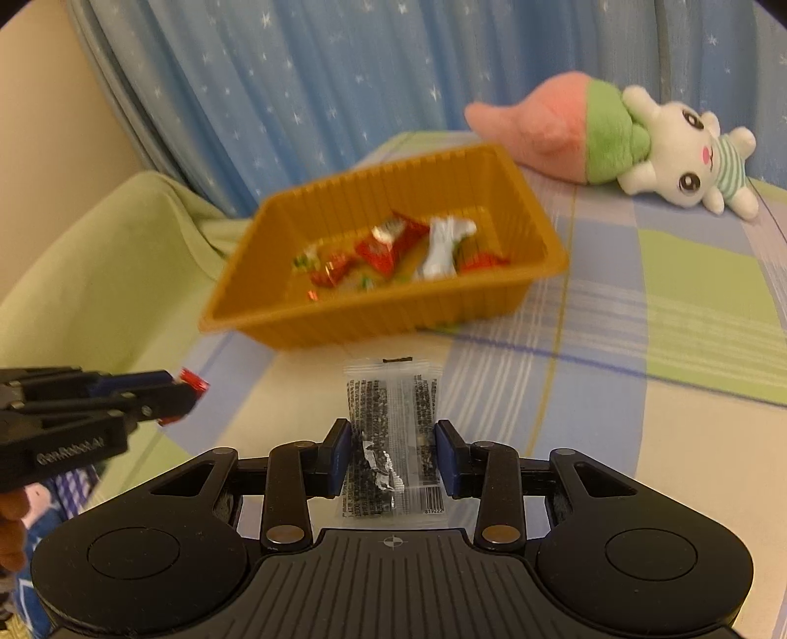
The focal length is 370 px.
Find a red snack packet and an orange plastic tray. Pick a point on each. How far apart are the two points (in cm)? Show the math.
Red snack packet: at (389, 240), depth ≈ 32.8 cm
Orange plastic tray: at (260, 298), depth ≈ 33.1 cm
Offset across the image ≈ 13.1 cm
Depth offset = 33.1 - 32.8 = 0.3 cm
Total distance = sqrt(offset across the image^2 + depth offset^2) = sqrt(13.1^2 + 0.3^2) = 13.1 cm
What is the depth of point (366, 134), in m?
0.72
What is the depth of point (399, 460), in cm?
13.2
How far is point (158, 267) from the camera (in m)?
1.00
